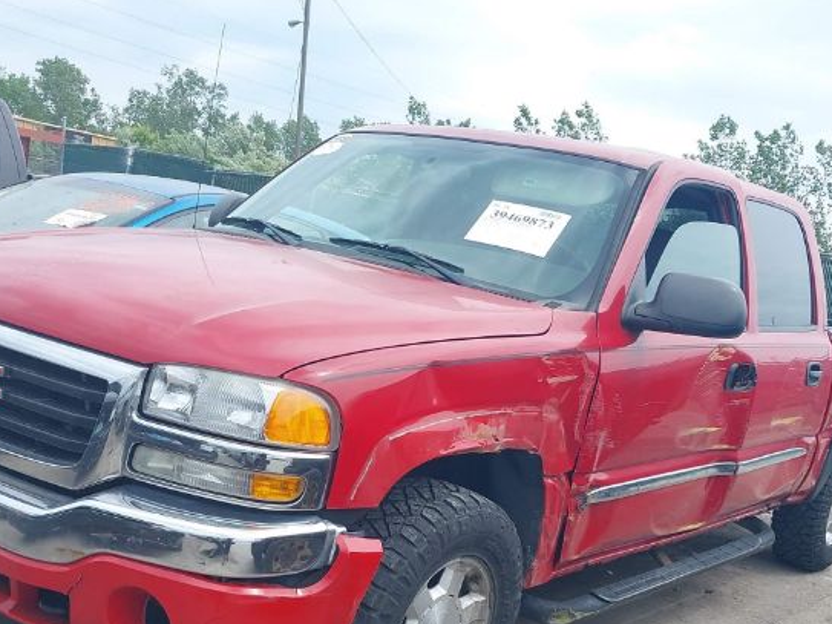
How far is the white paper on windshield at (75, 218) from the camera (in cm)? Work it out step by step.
Opposite edges: (48, 218), (106, 218)
True size ≈ 32.9 cm
Size in pixels = 106 - 48 = 58 px
Focal length ≈ 1150 px
Distance from the camera = focal length × true size / size in pixels = 1150 × 32.9 / 58 = 652.3 cm
